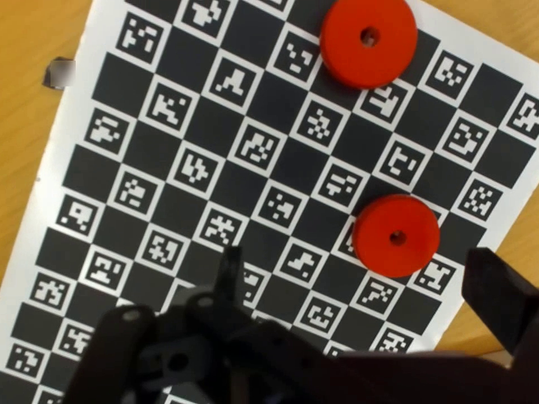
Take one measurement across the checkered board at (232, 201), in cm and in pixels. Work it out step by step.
Actual size ~ 21.9 cm
Edges: (29, 201), (525, 201)
Size in the image = 525 - 29 = 496 px
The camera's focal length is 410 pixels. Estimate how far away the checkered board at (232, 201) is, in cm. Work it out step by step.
Depth = focal length * actual size / size in the image = 410 * 21.9 / 496 = 18.1 cm
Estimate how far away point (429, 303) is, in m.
0.20
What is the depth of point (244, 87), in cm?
16.9
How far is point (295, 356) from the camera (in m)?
0.09
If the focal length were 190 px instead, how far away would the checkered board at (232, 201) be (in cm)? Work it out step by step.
Depth = focal length * actual size / size in the image = 190 * 21.9 / 496 = 8.4 cm
